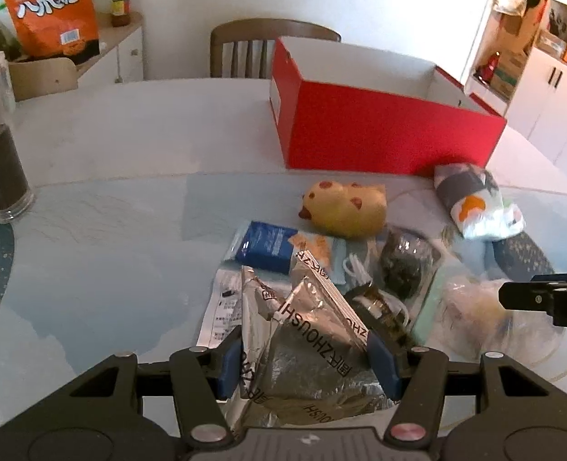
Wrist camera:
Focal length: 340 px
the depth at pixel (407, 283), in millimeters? Depth: 253 mm.
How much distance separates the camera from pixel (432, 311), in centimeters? Approximately 25.3 cm.
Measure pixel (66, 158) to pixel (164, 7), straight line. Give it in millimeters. Just about 892 mm.
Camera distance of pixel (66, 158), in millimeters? The camera is 361 mm from pixel (66, 158).
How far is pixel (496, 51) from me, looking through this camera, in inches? Maybe 88.9 in.
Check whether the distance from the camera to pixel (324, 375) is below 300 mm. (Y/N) Y
